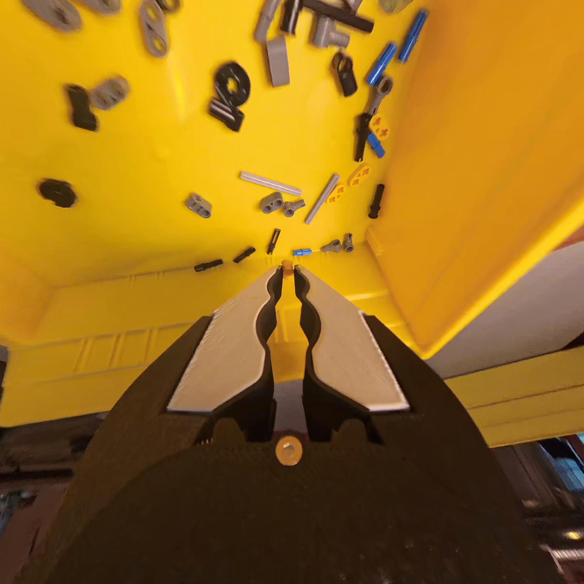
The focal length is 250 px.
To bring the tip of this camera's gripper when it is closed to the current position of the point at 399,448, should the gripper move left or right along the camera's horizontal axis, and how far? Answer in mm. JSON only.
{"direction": "right", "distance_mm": 24}

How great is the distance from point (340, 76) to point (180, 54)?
0.227ft

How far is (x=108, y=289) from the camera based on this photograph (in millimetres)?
197

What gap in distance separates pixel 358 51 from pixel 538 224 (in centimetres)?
10.5

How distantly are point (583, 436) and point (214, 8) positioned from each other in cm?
323.2

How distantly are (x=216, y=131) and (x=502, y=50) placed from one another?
11.8cm

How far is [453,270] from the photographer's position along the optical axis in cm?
12.0

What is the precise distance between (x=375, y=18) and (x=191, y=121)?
0.092m

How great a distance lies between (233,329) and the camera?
0.290 ft

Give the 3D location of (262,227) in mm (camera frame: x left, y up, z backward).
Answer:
(22, 47, -182)

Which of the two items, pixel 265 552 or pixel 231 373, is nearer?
pixel 265 552

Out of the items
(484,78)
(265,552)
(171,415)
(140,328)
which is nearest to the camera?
(265,552)

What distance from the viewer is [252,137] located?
0.132m

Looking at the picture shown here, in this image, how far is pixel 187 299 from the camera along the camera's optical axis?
19.2cm

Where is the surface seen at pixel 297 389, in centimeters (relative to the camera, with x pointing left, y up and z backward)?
(-0.8, -14.4, -36.1)

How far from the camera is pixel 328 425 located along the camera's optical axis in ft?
0.243

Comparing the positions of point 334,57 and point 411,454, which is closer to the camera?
point 411,454

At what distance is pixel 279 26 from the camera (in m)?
0.100

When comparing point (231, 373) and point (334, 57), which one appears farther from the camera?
point (334, 57)

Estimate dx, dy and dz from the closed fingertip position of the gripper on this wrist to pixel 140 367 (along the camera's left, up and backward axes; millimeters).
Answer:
(104, -66, -15)

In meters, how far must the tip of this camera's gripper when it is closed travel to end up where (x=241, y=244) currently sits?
0.060

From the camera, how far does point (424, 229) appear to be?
0.445 feet

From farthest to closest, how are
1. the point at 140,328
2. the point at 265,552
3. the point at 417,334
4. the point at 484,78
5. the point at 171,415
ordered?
the point at 140,328 → the point at 417,334 → the point at 484,78 → the point at 171,415 → the point at 265,552

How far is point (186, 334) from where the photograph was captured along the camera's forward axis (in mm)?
86

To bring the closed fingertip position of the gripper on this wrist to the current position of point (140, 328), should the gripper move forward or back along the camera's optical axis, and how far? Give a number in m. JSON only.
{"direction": "forward", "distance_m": 0.029}

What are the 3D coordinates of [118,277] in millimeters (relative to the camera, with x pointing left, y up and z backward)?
(143, 12, -201)

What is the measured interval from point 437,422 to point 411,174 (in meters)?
0.128
